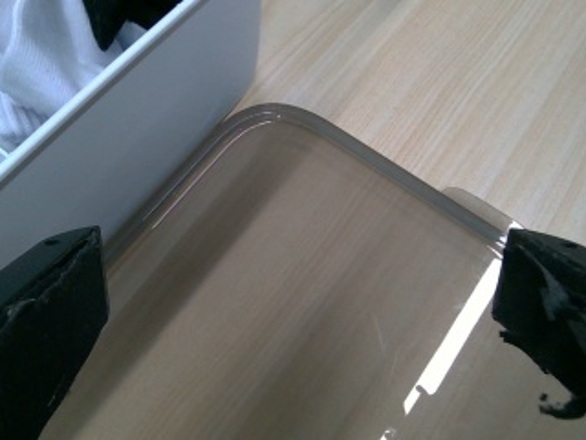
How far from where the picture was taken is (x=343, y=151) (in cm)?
18.6

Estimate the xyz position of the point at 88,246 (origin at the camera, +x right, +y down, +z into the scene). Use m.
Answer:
(-0.041, 0.005, 0.077)

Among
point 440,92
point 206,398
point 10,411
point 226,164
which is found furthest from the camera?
point 440,92

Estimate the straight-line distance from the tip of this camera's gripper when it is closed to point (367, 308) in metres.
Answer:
0.061

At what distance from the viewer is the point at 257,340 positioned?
0.504 feet

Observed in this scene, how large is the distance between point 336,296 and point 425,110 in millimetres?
102

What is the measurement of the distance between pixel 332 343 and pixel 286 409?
1.16 inches

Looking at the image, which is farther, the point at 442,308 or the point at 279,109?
the point at 279,109

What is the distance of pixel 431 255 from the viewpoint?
0.170 metres

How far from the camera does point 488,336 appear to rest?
160 millimetres

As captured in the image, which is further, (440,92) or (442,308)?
(440,92)

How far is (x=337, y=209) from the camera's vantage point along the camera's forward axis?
0.575 feet

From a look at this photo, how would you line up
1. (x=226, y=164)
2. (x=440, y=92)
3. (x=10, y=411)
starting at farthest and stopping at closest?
(x=440, y=92), (x=226, y=164), (x=10, y=411)

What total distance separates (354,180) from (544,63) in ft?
0.402

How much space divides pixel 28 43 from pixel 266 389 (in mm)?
134

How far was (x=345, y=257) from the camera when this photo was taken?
168mm

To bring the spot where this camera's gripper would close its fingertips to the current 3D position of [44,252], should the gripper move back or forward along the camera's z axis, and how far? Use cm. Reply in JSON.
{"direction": "back", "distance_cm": 4.2}

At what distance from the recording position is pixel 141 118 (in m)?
0.125

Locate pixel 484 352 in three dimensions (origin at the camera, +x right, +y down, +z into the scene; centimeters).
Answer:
(7.3, 5.1, 15.7)

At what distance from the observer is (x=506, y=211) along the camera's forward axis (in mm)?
180

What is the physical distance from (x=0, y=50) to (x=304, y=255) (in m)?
0.123

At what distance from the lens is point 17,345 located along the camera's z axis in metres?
0.057

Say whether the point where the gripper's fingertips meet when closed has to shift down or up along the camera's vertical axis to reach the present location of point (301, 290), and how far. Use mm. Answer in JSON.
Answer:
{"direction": "down", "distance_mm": 21}

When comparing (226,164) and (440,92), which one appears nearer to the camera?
(226,164)

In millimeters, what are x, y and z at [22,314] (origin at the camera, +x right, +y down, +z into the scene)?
(-42, 15, 58)

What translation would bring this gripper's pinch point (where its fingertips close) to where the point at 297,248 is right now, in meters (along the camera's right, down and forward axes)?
(0.001, 0.004, 0.054)

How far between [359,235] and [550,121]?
0.112 metres
